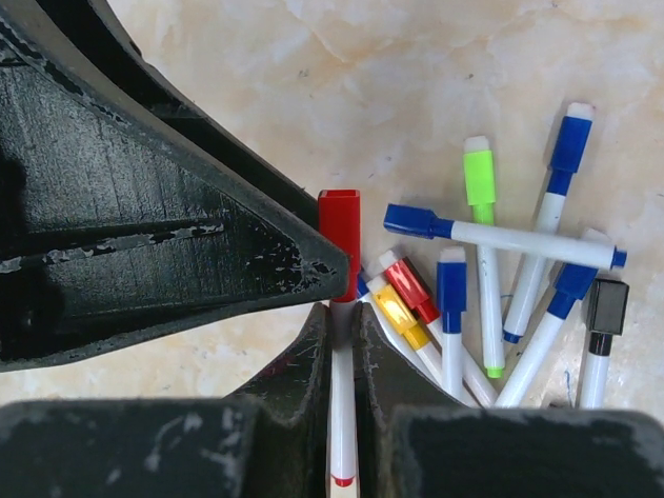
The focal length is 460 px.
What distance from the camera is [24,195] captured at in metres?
0.099

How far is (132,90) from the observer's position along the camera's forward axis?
4.98 inches

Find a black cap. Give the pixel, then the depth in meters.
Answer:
(607, 304), 0.188 meters

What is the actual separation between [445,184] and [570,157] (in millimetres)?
57

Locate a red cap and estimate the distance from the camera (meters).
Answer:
(339, 222), 0.133 meters

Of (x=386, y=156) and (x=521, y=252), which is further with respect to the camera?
(x=386, y=156)

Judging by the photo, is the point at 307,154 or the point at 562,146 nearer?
the point at 562,146

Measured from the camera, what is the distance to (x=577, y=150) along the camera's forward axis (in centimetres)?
18.8

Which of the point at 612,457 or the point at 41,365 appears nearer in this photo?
the point at 612,457

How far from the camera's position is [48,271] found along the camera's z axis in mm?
107

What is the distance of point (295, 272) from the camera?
0.119m

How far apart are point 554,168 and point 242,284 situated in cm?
14.9

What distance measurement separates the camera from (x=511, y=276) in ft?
0.700

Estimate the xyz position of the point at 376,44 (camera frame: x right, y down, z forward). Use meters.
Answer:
(0.023, -0.103, 0.229)

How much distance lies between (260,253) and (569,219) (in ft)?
0.506

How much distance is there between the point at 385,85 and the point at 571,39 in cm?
8.7

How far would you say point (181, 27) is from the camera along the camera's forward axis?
27.0 centimetres

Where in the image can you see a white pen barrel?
[341,417]

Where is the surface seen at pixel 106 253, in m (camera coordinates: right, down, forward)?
(-0.050, 0.001, 0.105)

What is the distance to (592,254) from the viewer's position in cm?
18.9
